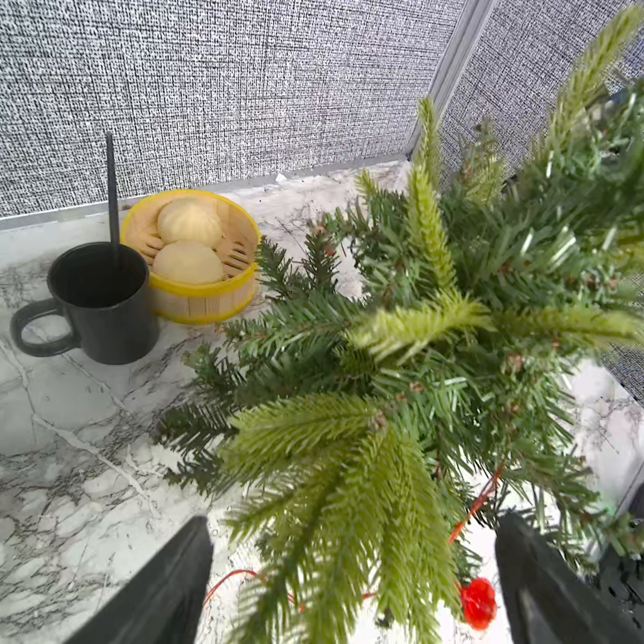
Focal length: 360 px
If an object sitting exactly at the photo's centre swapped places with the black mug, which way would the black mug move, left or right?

Right

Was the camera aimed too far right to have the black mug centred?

Yes

